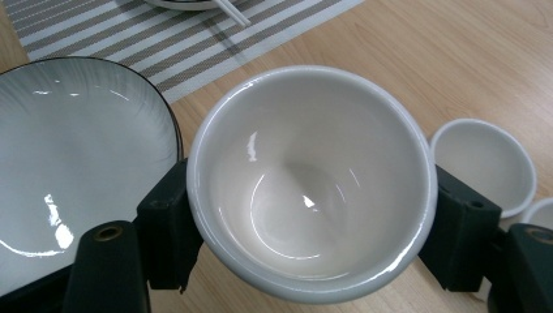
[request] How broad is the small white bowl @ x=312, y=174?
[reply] It's about 0.061m across.
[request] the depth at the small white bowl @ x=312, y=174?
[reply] About 0.097m from the camera.
